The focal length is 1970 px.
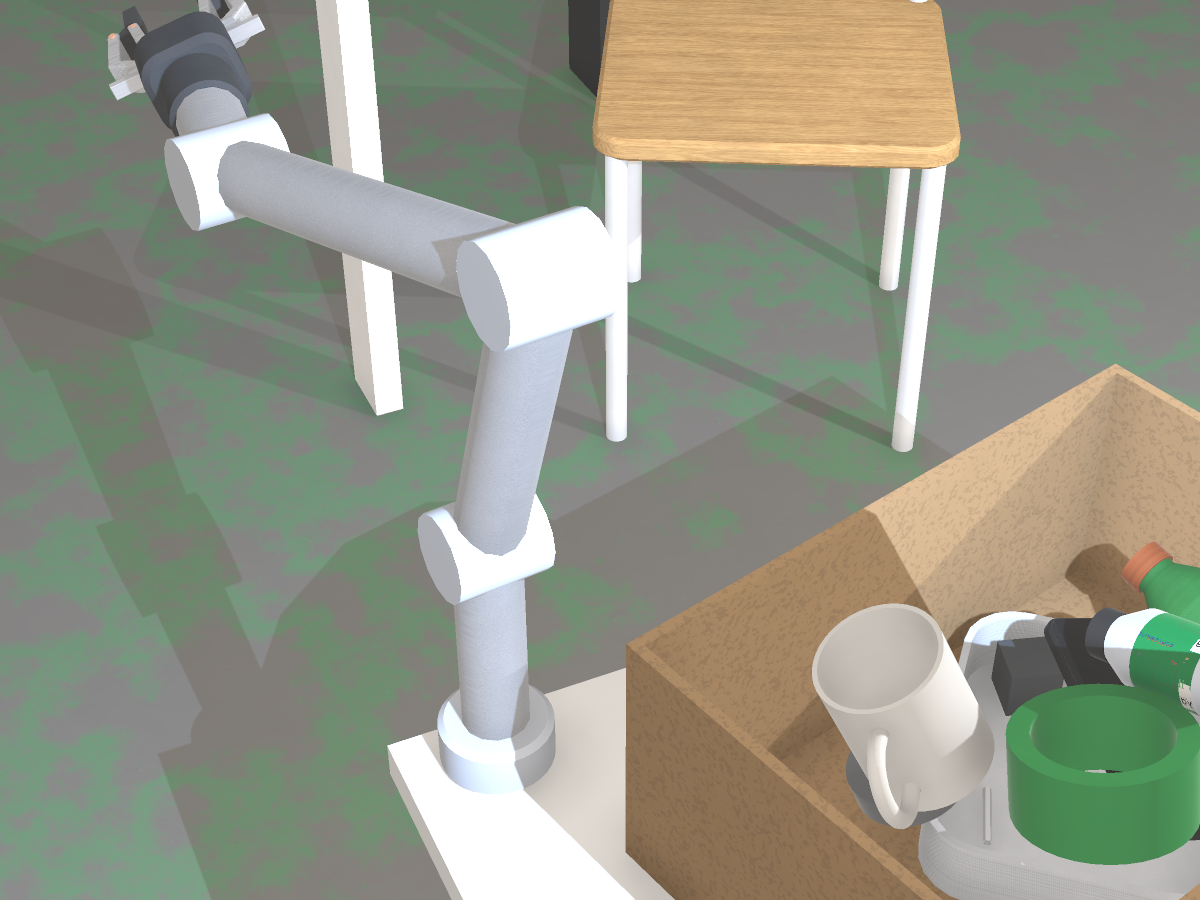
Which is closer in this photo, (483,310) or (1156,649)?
(483,310)

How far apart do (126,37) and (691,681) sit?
0.573 metres

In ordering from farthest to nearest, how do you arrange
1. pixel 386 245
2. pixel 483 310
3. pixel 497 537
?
pixel 497 537, pixel 386 245, pixel 483 310

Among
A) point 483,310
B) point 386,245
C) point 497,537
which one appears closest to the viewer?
point 483,310

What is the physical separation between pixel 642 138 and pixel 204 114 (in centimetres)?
123.0

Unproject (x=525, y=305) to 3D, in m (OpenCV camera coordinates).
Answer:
(-0.034, -0.065, 0.890)

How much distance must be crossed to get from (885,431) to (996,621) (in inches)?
55.42

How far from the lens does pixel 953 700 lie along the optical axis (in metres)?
1.057

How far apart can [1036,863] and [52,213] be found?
2.351 m

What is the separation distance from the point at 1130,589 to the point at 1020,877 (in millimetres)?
282

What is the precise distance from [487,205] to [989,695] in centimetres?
197.0

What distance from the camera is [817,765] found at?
47.41 inches

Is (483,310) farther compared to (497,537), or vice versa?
(497,537)

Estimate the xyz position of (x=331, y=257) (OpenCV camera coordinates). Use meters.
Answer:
(-0.406, -0.291, 2.978)

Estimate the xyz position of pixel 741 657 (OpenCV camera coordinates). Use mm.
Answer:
(80, 118, 1118)

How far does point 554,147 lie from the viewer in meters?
3.231

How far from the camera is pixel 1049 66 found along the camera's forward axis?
11.283ft

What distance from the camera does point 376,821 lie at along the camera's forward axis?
2.116 metres

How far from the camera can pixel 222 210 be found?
1.119 metres

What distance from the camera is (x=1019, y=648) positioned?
1.231 meters

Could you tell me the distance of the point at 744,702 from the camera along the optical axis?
3.755 ft

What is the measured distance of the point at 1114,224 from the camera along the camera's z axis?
9.967 ft
